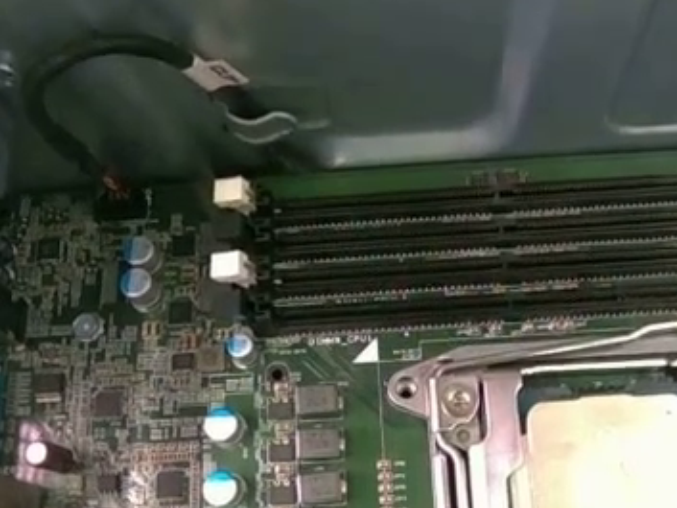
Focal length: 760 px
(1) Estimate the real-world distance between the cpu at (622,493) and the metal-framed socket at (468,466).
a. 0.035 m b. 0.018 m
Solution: a
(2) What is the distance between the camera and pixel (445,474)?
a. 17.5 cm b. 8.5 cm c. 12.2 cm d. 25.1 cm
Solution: a
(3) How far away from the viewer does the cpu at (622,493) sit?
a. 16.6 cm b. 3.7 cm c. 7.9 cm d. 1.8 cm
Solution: a
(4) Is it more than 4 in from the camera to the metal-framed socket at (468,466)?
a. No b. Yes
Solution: b
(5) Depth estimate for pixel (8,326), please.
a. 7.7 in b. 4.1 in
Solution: a
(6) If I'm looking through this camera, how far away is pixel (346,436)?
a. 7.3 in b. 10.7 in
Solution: a
